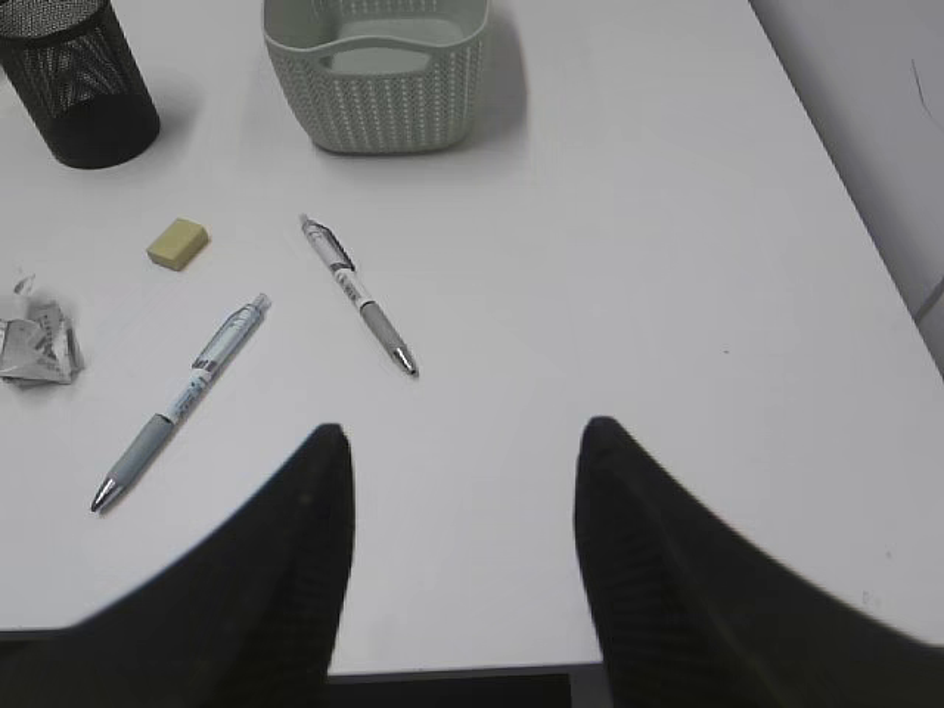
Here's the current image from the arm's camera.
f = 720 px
From this vantage point, how far off is the paper? Tell me briefly. -> Around 39.5 cm.
Find any holder and give the pixel. -> (x=80, y=80)
At what distance from the camera does the basket at pixel (x=376, y=74) appear? Tell me briefly. -> Close to 45.1 cm.
